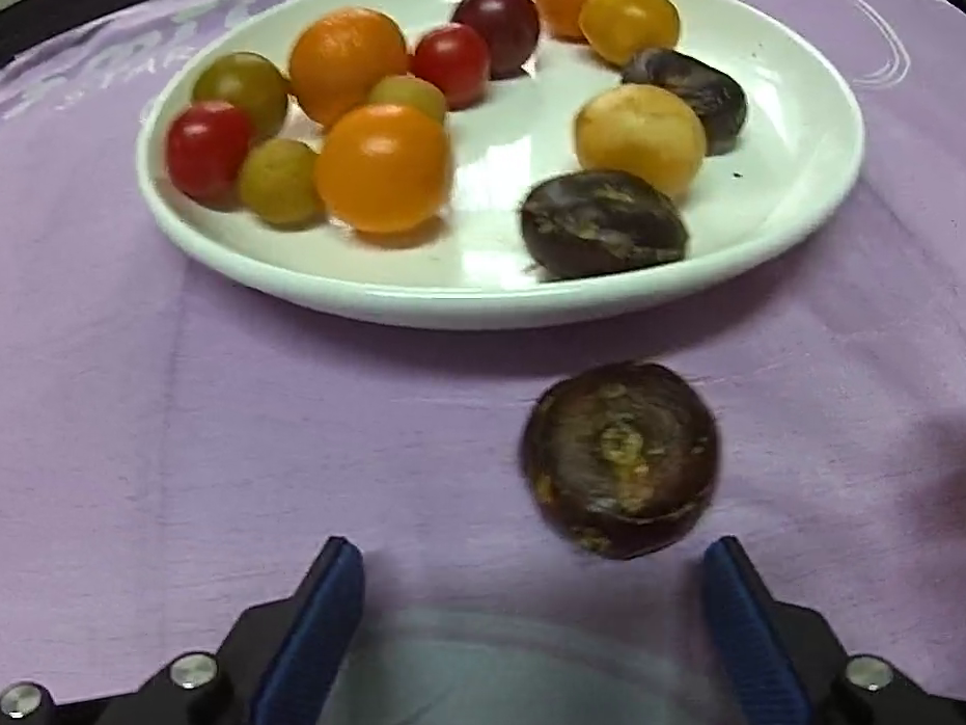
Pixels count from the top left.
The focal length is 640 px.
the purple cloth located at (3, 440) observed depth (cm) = 14.2
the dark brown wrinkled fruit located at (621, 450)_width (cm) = 4.0
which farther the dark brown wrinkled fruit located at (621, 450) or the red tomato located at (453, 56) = red tomato
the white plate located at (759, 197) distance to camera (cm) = 18.9
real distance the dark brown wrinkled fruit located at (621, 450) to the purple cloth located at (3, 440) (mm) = 176
